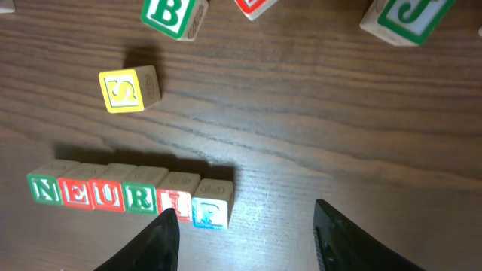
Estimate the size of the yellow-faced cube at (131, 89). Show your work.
Real span ≈ 4.0 cm
Endpoints: (103, 94), (158, 86)
Span in the image = √((158 - 103)² + (94 - 86)²) = 56 px
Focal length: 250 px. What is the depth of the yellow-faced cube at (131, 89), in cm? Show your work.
Depth = focal length · real span / span in the image = 250 · 4.0 / 56 = 17.9 cm
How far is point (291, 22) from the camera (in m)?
0.172
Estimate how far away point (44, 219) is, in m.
0.273
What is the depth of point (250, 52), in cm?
18.3
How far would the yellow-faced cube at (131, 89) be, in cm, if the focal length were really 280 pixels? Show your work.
Depth = focal length · real span / span in the image = 280 · 4.0 / 56 = 20.0 cm
